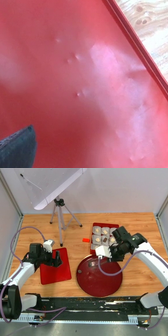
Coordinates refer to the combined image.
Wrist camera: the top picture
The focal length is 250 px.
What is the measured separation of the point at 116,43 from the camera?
0.209 metres

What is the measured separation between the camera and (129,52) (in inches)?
8.33

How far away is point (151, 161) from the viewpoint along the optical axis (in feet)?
0.709

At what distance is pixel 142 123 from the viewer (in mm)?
214

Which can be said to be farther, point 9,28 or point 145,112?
point 145,112

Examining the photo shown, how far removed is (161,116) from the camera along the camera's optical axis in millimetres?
218

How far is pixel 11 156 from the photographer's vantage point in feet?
0.367

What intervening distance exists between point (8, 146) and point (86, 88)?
0.103m

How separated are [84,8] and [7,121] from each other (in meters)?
0.106

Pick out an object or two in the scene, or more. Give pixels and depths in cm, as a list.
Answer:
- flat red tray (33, 48): 19.6 cm

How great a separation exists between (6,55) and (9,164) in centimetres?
10.3

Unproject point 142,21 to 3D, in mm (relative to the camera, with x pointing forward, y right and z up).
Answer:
(214, 50, 54)

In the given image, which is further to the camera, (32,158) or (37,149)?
(37,149)

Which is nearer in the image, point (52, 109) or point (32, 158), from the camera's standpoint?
point (32, 158)

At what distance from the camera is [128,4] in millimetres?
212

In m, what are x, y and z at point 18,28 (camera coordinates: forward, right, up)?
(0.194, -0.048, 0.040)

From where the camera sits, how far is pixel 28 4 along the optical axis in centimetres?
19.5

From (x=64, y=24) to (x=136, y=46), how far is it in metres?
0.062
